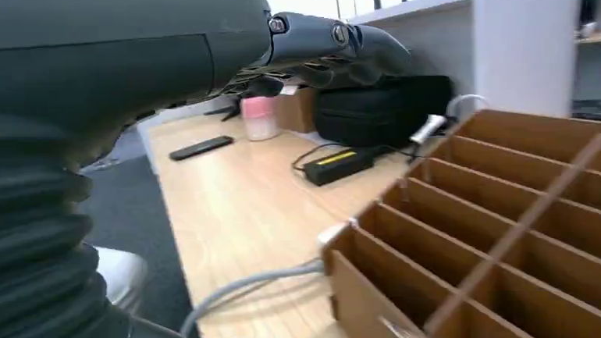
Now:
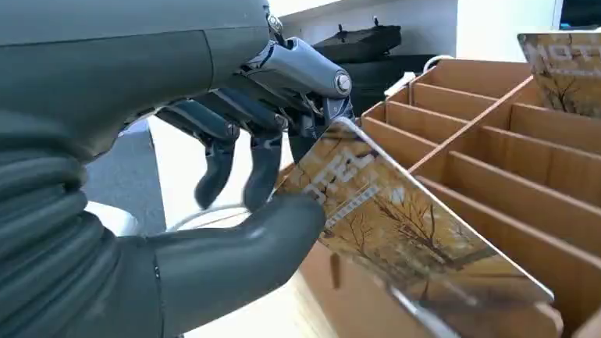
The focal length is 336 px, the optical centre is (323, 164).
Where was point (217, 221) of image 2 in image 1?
[247, 308]
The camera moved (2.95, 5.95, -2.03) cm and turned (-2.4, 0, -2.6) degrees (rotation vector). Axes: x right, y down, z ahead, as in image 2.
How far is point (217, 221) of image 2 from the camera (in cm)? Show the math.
In image 1: (247, 308)
Lens distortion: small
With the camera's turn undone = (247, 308) rotated by (2.4, 0, 2.6) degrees = (242, 288)
Shift in y = 288 - 221 = 67 px
Pixels from centre = 288 - 164 = 124 px
Depth = (focal length * move down - pixels from centre * move ahead) / shift = (336 * 5.95 - 124 * (-2.03)) / 67 = (1999.2 - (-251.72)) / 67 = 2250.92 / 67 = 33.6 cm
